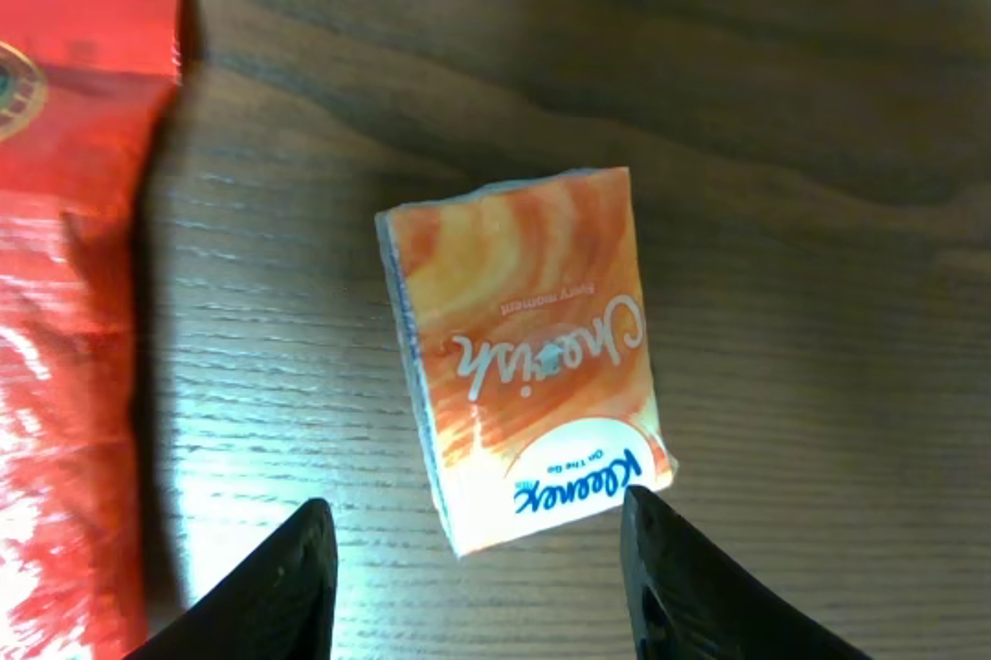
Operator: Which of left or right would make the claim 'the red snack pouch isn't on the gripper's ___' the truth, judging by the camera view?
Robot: right
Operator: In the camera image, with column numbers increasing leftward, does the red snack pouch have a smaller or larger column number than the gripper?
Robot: larger
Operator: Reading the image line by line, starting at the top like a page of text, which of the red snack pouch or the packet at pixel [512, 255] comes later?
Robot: the packet
